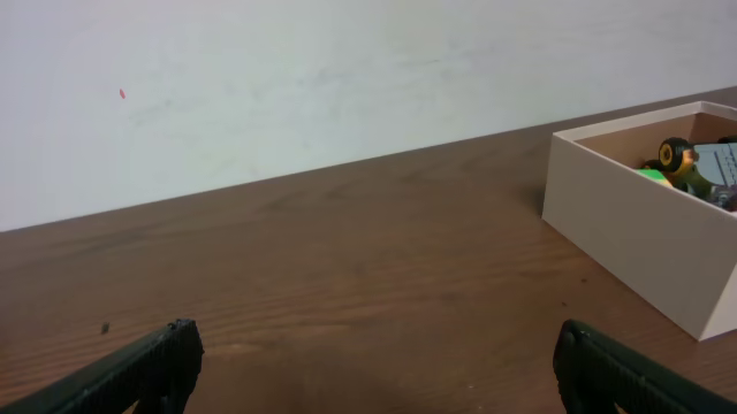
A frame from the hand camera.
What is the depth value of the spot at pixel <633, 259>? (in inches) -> It's about 12.1 inches away.
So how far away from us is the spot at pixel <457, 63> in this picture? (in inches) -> 23.0 inches from the camera.
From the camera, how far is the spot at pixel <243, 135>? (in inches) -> That's 22.3 inches.
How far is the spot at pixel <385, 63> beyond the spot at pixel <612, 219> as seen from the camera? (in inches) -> The spot at pixel <385, 63> sits 9.5 inches further back.
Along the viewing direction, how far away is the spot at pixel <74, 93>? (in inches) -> I'd estimate 19.4 inches.
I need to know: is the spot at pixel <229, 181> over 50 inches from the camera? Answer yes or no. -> No
